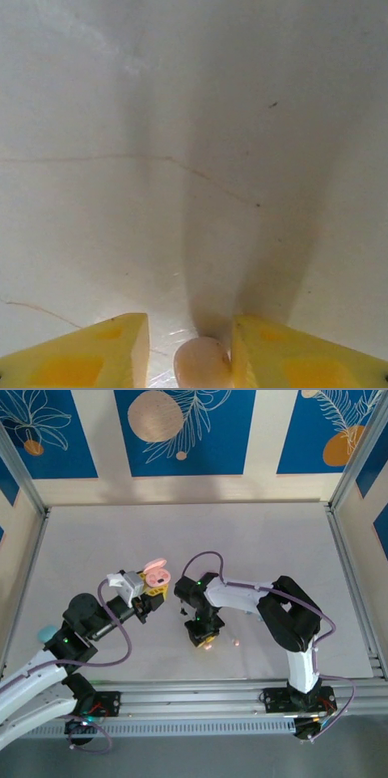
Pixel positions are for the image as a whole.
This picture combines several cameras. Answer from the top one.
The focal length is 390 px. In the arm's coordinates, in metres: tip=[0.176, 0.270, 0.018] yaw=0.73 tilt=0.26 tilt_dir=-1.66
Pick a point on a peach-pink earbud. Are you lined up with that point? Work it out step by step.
Peach-pink earbud: pixel (201, 376)
Spot straight below the gripper: (193, 318)
Error right in the picture ~ 0.004 m
Error up in the picture ~ -0.006 m
Picture right, in the arm's axes = (cos(yaw), sin(yaw)) = (cos(0.73), sin(0.73)) = (0.745, 0.667)
Picture up, in the arm's axes = (-sin(yaw), cos(yaw)) = (-0.667, 0.745)
Move = error right * picture right + error up * picture up = 0.004 * (0.745, 0.667) + (-0.006) * (-0.667, 0.745) = (0.007, -0.002) m
Goal = tip + move = (0.176, 0.270) + (0.007, -0.002) = (0.183, 0.268) m
Distance to move = sqrt(0.007**2 + (-0.002)**2) = 0.007 m
Lined up (within 0.02 m)? 0.007 < 0.02, so yes
